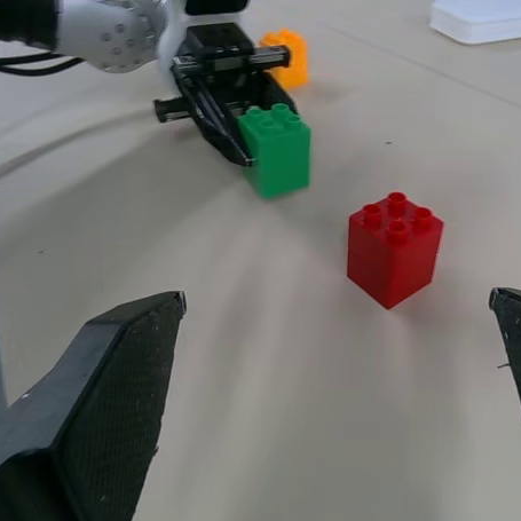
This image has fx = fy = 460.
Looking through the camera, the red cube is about 18.9 centimeters away.
